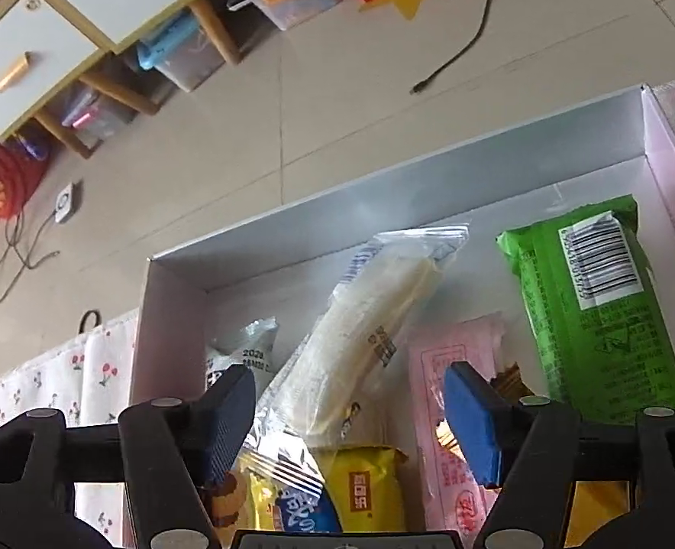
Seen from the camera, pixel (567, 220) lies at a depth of 18.1 cm.
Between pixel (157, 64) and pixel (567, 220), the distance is 99.1 cm.
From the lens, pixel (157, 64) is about 99.5 cm away.
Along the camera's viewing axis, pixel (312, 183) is 79.1 cm out.
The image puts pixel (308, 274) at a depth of 27.9 cm.
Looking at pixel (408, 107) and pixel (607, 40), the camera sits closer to pixel (607, 40).
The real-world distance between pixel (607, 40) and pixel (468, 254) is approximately 54.8 cm.
